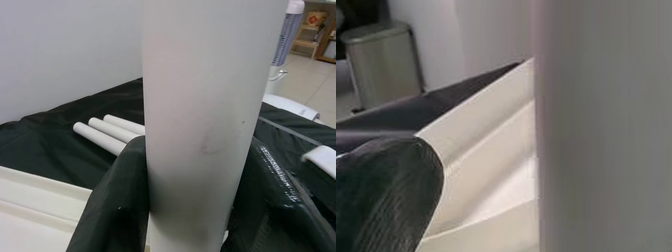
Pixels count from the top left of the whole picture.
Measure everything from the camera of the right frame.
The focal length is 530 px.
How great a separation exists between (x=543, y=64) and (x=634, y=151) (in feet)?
0.05

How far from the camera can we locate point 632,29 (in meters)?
0.06

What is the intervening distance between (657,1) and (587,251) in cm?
3.5

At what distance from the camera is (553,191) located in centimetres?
7.2

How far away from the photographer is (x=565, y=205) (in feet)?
0.23

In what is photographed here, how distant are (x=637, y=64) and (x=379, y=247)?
0.04 m

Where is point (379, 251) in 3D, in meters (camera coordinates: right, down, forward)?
(-0.017, 0.017, 0.073)

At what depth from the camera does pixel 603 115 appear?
0.06 metres

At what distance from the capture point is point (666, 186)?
65mm

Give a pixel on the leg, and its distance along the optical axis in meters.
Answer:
(650, 66), 0.058 meters

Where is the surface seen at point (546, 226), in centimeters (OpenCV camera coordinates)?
(0.6, 1.5, 7.6)

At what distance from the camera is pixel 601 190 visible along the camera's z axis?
0.07m

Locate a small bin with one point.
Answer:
[384, 64]

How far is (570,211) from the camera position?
0.232ft

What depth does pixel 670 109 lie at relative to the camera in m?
0.06
